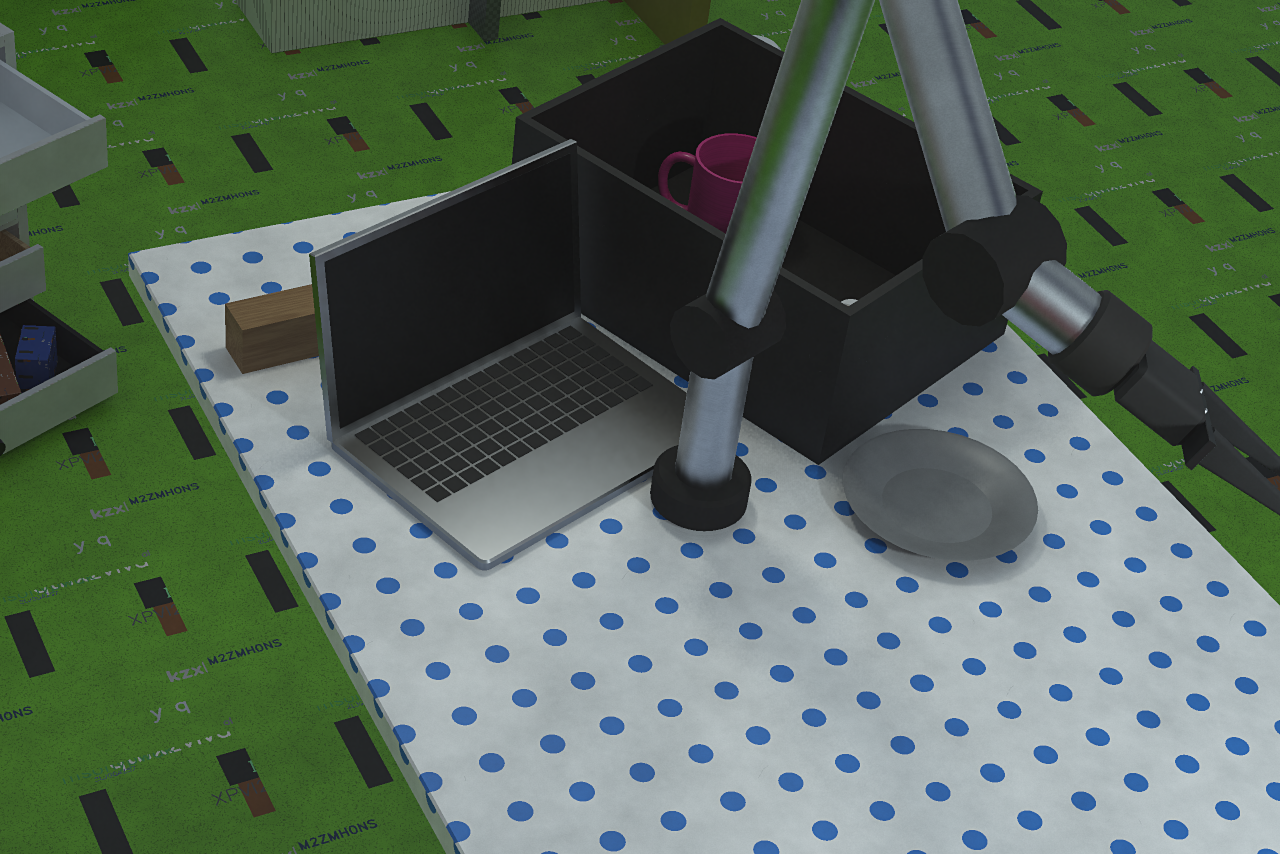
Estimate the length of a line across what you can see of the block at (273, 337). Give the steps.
Actual size ~ 6.4 cm
Opposite edges: (264, 295), (279, 364)
Size in the image = sqrt((279 - 264)**2 + (364 - 295)**2) = 71 px
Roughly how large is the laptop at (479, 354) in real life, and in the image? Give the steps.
Actual size ~ 30.4 cm
Opposite edges: (415, 207), (556, 530)
Size in the image = sqrt((556 - 415)**2 + (530 - 207)**2) = 352 px
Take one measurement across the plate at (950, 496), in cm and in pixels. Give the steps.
Actual size ~ 17.4 cm
Opposite edges: (844, 470), (1036, 518)
Size in the image = sqrt((1036 - 844)**2 + (518 - 470)**2) = 198 px
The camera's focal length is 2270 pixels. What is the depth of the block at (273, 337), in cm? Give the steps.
Distance from the camera = focal length * actual size / size in the image = 2270 * 6.4 / 71 = 204.6 cm
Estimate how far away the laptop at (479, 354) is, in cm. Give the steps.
Distance from the camera = focal length * actual size / size in the image = 2270 * 30.4 / 352 = 196.0 cm
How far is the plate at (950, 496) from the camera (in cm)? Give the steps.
Distance from the camera = focal length * actual size / size in the image = 2270 * 17.4 / 198 = 199.5 cm
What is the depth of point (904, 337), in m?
2.061
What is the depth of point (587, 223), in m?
2.129
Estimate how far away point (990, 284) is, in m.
1.459
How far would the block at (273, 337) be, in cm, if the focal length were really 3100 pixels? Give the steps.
Distance from the camera = focal length * actual size / size in the image = 3100 * 6.4 / 71 = 279.4 cm
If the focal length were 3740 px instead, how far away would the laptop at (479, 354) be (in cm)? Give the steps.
Distance from the camera = focal length * actual size / size in the image = 3740 * 30.4 / 352 = 323.0 cm
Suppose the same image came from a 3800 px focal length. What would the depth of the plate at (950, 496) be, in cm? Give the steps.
Distance from the camera = focal length * actual size / size in the image = 3800 * 17.4 / 198 = 333.9 cm
